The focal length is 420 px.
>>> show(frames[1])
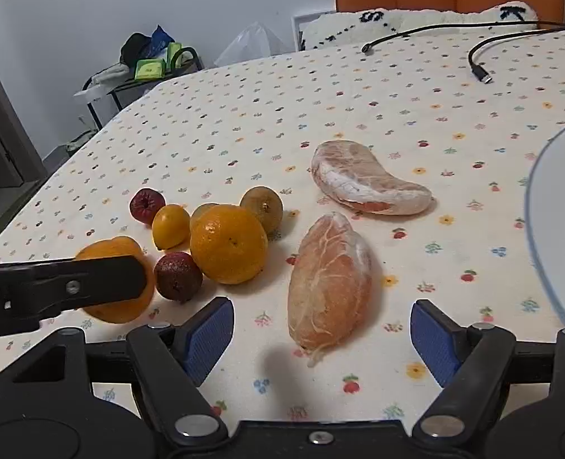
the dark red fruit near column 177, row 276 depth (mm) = 208
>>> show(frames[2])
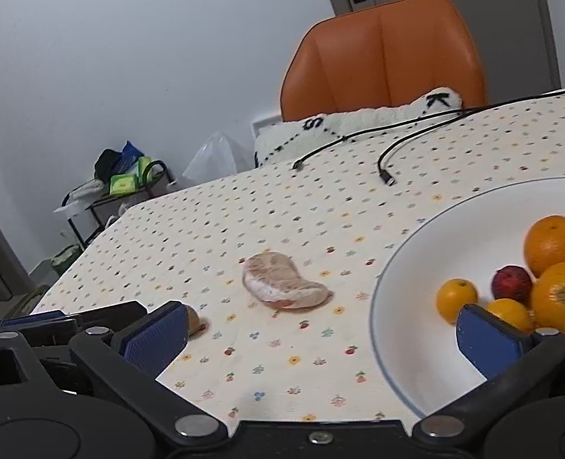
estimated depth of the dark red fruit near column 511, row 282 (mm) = 204
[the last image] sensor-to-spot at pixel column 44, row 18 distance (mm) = 1712
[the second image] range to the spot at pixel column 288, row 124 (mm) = 912
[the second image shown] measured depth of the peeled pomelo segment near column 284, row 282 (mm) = 306
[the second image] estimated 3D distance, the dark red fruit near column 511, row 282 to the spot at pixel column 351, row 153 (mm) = 349
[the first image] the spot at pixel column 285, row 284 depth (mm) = 207
